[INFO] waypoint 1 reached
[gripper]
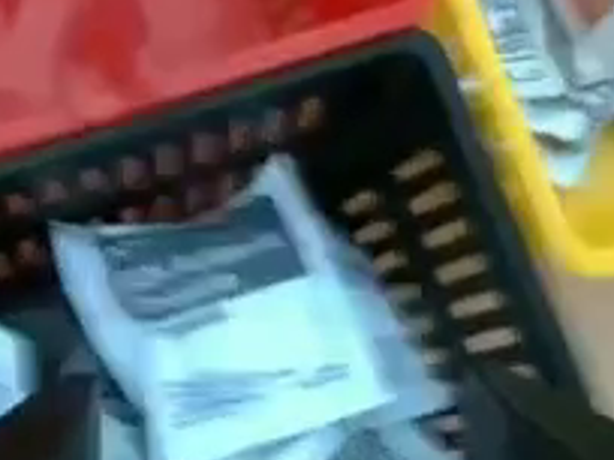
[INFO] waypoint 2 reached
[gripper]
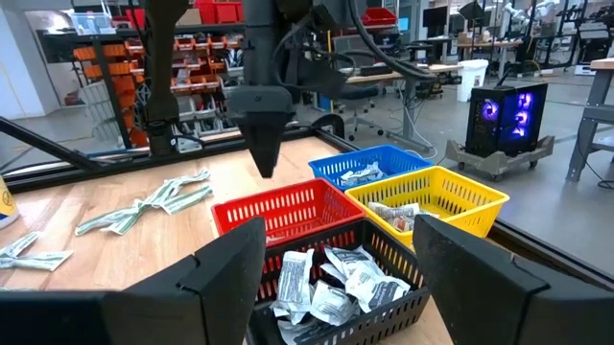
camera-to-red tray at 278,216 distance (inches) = 16
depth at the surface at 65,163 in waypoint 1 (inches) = 6
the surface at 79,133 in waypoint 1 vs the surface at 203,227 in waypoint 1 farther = surface at 203,227 in waypoint 1
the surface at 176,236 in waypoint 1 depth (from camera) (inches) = 7
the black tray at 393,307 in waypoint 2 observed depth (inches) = 9
